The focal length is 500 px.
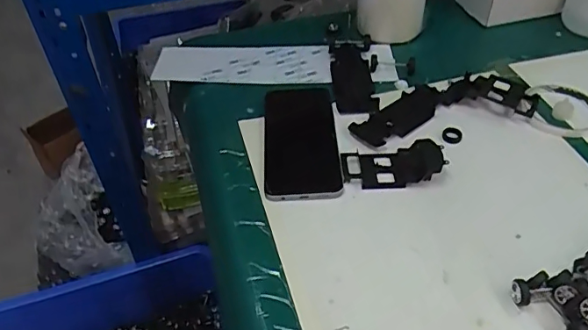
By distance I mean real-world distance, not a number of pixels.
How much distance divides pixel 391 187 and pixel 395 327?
145 mm

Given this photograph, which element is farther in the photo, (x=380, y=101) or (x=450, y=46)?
(x=450, y=46)

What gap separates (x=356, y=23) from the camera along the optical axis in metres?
0.653

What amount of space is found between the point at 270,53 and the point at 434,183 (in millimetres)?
281

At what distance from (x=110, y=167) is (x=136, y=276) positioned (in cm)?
28.9

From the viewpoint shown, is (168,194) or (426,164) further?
(168,194)

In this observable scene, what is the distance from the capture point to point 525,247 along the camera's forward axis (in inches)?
16.74

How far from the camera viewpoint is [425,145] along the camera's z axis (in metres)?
0.494

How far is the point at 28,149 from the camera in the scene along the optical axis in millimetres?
1606

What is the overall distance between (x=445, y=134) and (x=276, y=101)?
18.6 cm

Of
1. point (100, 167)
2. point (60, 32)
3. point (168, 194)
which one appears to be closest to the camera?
point (60, 32)

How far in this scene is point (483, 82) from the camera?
22.41 inches

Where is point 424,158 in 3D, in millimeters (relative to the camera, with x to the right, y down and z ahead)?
(122, -6, 472)

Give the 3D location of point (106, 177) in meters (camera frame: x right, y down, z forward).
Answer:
(-0.429, 0.029, 1.149)

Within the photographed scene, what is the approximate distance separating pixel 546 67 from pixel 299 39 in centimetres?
30.8

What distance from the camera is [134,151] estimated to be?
3.561ft

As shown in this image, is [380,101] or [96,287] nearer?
[380,101]

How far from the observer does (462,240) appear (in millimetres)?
432

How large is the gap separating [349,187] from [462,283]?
13.1 centimetres

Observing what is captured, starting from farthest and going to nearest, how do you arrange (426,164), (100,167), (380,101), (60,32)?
(100,167) > (60,32) > (380,101) > (426,164)

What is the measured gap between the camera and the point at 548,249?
0.419 meters

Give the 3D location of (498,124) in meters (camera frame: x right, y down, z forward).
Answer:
(0.222, -0.044, 0.545)

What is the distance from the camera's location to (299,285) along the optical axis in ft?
1.330
